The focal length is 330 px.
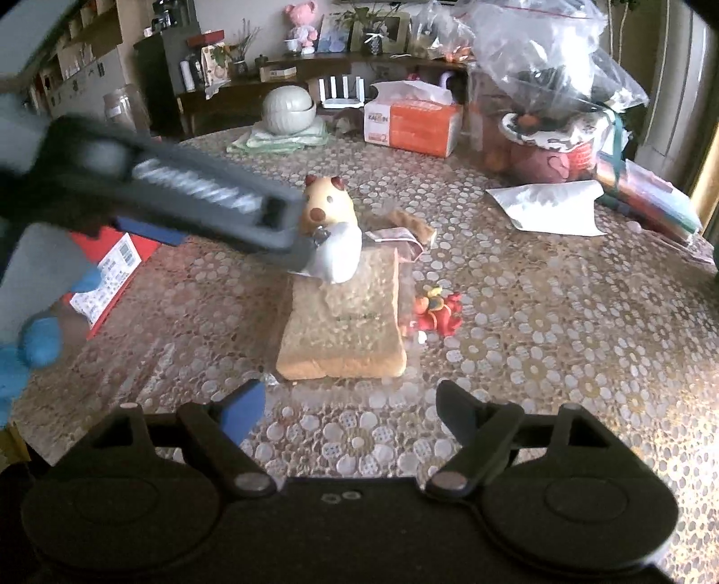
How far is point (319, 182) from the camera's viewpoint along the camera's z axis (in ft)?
0.811

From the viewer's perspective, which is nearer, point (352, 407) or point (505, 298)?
point (352, 407)

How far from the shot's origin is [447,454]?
18.1cm

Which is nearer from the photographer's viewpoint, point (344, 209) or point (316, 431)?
point (316, 431)

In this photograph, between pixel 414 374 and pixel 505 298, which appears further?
pixel 505 298

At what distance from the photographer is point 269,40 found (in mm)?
1656

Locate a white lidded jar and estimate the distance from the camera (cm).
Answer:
(287, 107), 45.8 cm

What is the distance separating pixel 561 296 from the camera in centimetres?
25.8

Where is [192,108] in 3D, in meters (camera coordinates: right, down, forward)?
(-1.160, -1.447, 1.923)

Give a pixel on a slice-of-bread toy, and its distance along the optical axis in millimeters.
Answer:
(343, 324), 213 millimeters

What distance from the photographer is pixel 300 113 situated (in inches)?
18.47

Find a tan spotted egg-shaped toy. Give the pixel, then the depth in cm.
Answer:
(327, 205), 24.6 cm

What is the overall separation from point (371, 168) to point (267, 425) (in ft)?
1.145

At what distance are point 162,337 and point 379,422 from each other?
0.187m

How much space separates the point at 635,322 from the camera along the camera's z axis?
0.233m

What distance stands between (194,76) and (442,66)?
5.666 feet

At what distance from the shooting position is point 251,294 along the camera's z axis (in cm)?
27.4

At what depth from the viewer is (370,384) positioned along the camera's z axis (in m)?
0.215

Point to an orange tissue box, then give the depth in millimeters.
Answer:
(411,121), 413 millimeters

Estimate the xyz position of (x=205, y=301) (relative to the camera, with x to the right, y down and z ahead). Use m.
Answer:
(-0.127, -0.005, 0.271)

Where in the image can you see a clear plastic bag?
(548,59)

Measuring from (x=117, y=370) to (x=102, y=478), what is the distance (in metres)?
0.231

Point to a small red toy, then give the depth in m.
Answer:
(438, 309), 0.234 m
